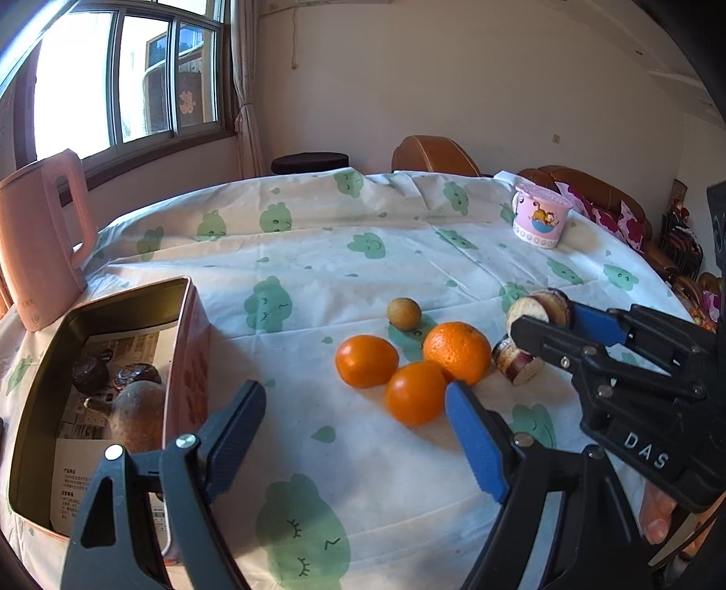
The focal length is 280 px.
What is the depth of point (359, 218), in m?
0.37
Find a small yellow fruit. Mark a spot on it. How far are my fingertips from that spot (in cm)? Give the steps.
Where the fingertips would meet: pixel (354, 382), depth ≈ 13.1 cm
Small yellow fruit: pixel (404, 312), depth ≈ 20.4 cm
Forward = object depth - fingertip depth = 20.4 - 13.1 = 7.3 cm
Right of the fingertips ≈ 3.7 cm
Down from the fingertips ≈ -3.3 cm
Straight-line distance = sqrt(forward^2 + right^2 + down^2) = sqrt(7.3^2 + 3.7^2 + (-3.3)^2) = 8.8 cm
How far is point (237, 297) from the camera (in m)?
0.24
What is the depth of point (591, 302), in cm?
25.2
